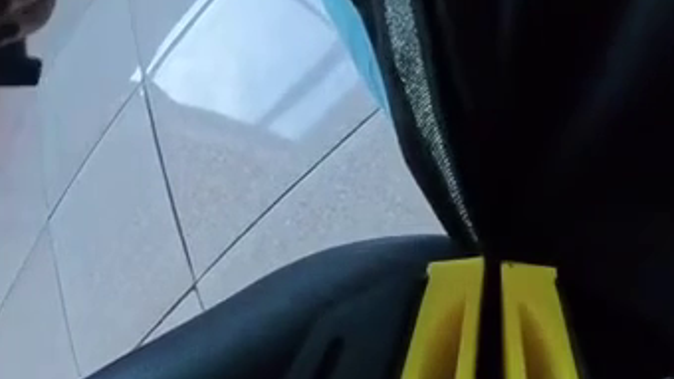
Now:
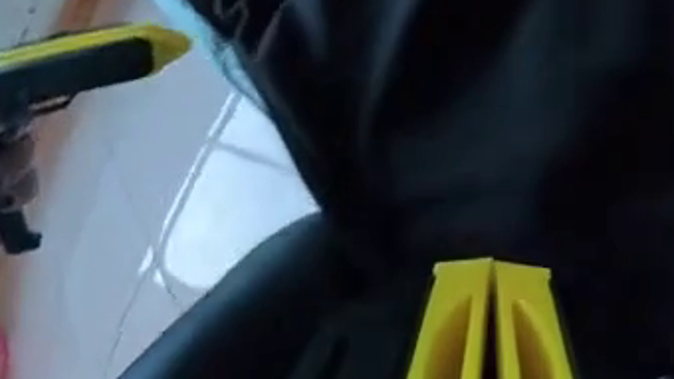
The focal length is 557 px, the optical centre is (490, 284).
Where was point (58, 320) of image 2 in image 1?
[31, 117]
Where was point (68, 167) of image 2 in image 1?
out of view
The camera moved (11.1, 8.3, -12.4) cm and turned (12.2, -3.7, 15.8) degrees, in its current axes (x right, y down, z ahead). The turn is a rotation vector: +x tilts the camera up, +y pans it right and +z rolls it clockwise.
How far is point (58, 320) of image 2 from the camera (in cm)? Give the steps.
In image 1: (31, 117)
Lens distortion: too large to triangulate
Depth ≈ 232.7 cm
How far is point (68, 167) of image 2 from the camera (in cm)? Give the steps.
In image 1: out of view, so can't triangulate
Depth ≈ 247.7 cm
